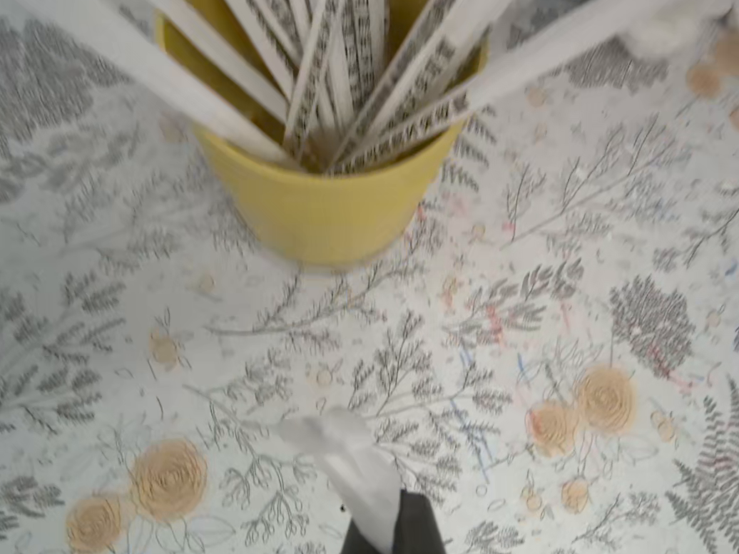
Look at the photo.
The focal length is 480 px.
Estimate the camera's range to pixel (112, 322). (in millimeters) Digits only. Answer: 289
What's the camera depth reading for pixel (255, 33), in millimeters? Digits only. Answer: 189
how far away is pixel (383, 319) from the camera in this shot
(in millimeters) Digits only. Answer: 303
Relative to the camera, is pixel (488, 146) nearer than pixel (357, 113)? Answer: Nope
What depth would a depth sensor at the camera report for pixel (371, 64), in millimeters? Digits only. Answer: 207
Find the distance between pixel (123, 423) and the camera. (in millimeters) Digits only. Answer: 279
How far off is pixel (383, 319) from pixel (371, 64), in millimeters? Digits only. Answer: 147
